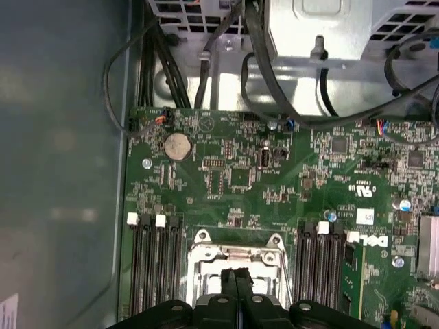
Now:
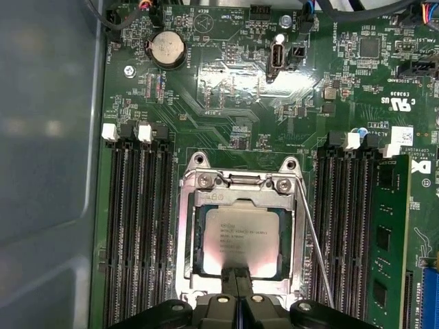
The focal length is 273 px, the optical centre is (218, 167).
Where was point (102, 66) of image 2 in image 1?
[124, 158]
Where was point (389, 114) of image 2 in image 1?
[355, 198]
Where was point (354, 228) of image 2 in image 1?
[326, 291]
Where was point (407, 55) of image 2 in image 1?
[369, 151]
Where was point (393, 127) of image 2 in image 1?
[358, 209]
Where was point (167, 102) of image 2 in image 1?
[176, 188]
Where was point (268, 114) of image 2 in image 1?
[258, 199]
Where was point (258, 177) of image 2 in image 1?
[250, 251]
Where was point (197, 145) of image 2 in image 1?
[201, 223]
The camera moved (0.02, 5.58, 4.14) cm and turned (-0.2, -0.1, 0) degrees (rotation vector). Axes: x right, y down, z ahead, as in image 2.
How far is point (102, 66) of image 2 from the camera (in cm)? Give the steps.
In image 1: (124, 158)
Lens distortion: small
Without the rotation = (124, 158) rotated by (0.2, 0.1, 0) degrees = (125, 157)
Parallax in y = 157 - 66 = 91 px
Pixels from centre = 157 - 167 = -10 px
Depth = (focal length · move down - pixels from centre · move ahead) / parallax = (273 · 5.58 - (-10) · 4.14) / 91 = (1523.34 - (-41.4)) / 91 = 1564.74 / 91 = 17.2 cm
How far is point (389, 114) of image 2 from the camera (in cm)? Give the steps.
In image 1: (355, 198)
Lens distortion: small
Without the rotation = (355, 198) rotated by (0.2, 0.1, 0) degrees = (356, 197)
Parallax in y = 197 - 114 = 83 px
Pixels from centre = 197 - 167 = 30 px
Depth = (focal length · move down - pixels from centre · move ahead) / parallax = (273 · 5.58 - 30 · 4.14) / 83 = (1523.34 - 124.2) / 83 = 1399.14 / 83 = 16.9 cm
